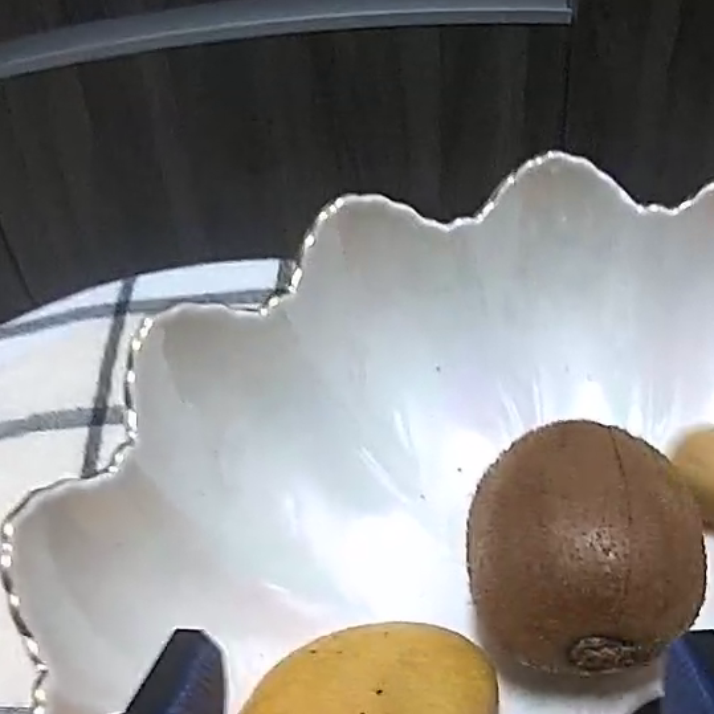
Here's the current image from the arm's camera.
Question: If this image were split down the middle into two tiles, which tile would lack the kiwi, right or left?
Answer: left

Question: Sorting detections by x descending, would the kiwi come before or after an object sitting exactly at the image centre?
Answer: before

